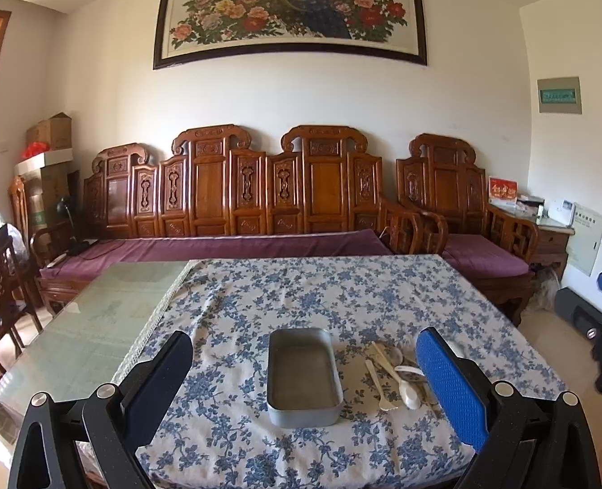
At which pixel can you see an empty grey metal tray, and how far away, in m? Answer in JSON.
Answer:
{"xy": [303, 375], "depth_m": 0.498}

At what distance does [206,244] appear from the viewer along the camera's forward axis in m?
1.492

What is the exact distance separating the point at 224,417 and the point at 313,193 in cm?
139.0

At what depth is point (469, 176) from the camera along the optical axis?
1.612 m

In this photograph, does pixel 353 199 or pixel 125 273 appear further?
pixel 353 199

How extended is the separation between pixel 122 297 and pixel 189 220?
958 millimetres

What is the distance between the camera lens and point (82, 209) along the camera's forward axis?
5.218ft

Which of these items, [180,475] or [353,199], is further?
[353,199]

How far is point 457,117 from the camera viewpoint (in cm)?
155.2

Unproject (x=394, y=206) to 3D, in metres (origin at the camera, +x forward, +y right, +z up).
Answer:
(1.396, 0.495, 0.201)

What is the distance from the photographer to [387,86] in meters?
1.505

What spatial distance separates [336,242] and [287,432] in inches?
46.79

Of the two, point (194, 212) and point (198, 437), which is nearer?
point (198, 437)

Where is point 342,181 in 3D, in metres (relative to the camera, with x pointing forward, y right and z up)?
(1.621, 0.250, 0.377)

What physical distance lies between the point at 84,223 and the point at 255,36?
5.780ft

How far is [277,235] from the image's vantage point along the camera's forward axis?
5.389 feet

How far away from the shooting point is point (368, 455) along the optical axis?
322 millimetres

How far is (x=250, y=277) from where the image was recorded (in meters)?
0.880
